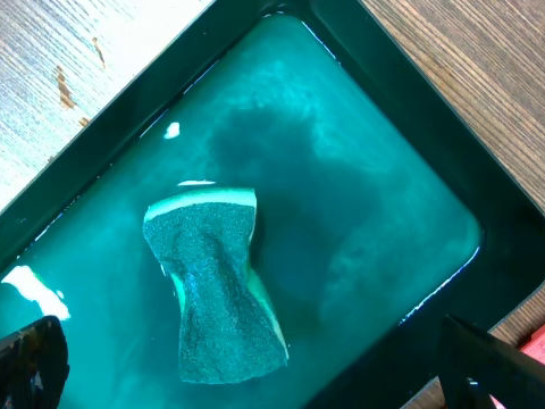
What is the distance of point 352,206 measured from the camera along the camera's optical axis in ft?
0.658

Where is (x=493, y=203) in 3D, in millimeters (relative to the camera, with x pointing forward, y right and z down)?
(188, 109, 0)

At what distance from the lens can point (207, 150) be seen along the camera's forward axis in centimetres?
19.3

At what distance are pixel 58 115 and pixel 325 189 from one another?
0.149 m

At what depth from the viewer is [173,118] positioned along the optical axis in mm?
191

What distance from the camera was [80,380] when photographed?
0.650 ft

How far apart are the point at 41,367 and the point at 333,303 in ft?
0.494

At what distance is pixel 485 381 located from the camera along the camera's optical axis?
0.079m

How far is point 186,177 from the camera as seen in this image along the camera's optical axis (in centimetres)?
19.3

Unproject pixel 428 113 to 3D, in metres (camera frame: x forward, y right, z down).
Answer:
(0.174, 0.072, -0.042)

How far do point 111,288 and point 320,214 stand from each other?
0.394 ft

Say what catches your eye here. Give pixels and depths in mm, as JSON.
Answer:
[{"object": "sponge", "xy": [218, 285], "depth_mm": 169}]

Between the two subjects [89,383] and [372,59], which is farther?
[89,383]

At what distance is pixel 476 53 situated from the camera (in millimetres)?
202

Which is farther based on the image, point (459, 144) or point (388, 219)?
point (388, 219)

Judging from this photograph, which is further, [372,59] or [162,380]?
[162,380]

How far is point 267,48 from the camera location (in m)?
0.192

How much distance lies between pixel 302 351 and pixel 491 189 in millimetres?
127
